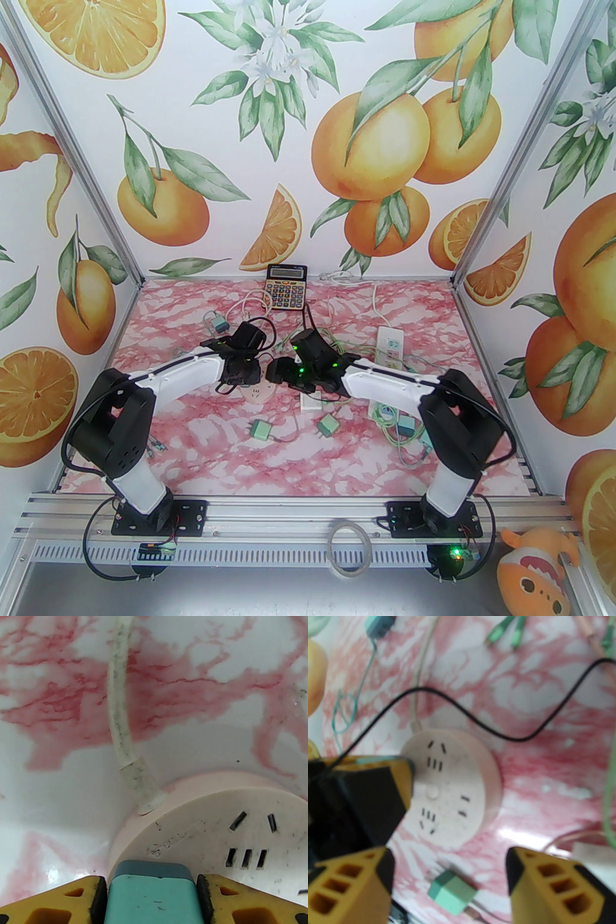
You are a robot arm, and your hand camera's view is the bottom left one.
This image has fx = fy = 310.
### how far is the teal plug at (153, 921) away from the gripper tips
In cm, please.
2.9 centimetres.

